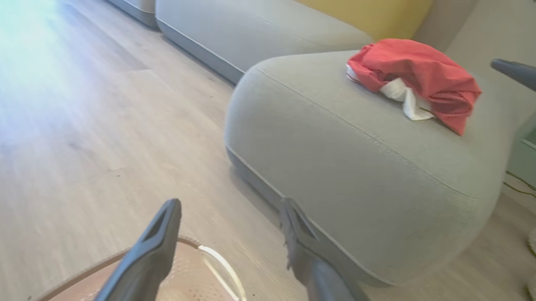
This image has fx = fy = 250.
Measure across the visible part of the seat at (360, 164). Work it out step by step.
True size ≈ 58.7 cm
Edge pixels: (224, 135), (499, 195)
Apparent size = √((499 - 224)² + (195 - 135)²) = 281 px
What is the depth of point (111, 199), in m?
0.647
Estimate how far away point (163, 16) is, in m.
1.455
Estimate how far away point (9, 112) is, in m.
0.808
